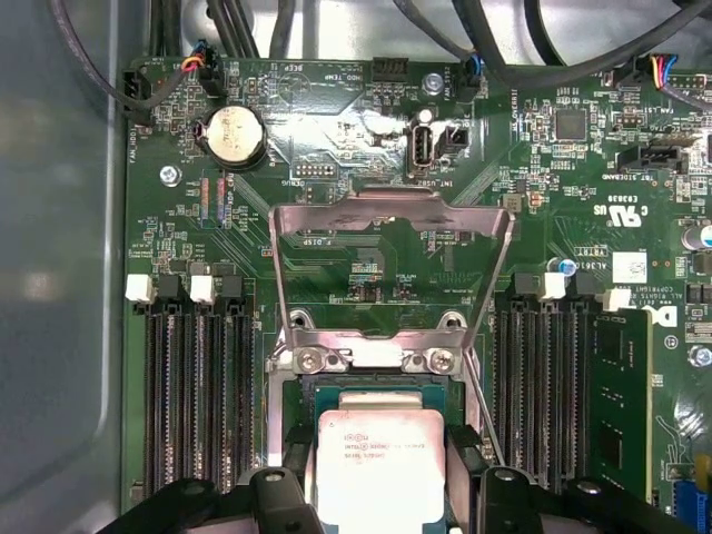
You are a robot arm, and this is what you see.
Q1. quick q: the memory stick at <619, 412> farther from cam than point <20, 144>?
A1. Yes.

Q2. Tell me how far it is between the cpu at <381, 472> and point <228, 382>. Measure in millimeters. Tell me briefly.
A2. approx 62 millimetres

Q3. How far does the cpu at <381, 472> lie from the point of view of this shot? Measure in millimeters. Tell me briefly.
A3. Estimated at 147 millimetres.

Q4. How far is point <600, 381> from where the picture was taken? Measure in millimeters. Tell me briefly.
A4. Roughly 151 millimetres.

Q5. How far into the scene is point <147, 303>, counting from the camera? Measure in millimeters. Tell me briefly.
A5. Approximately 146 millimetres.

